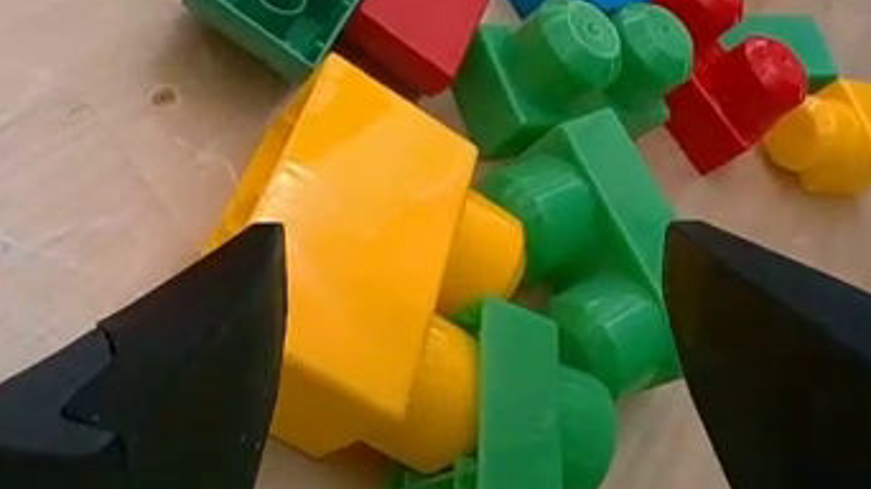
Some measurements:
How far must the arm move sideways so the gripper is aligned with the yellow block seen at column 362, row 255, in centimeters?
left 1.5 centimeters
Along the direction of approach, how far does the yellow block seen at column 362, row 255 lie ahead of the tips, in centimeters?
~3.4 centimeters
